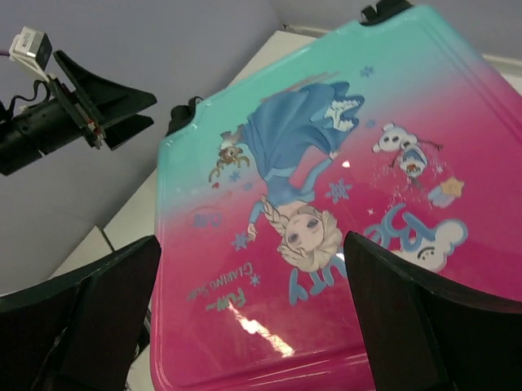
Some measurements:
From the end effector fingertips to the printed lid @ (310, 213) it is 13.7 centimetres.
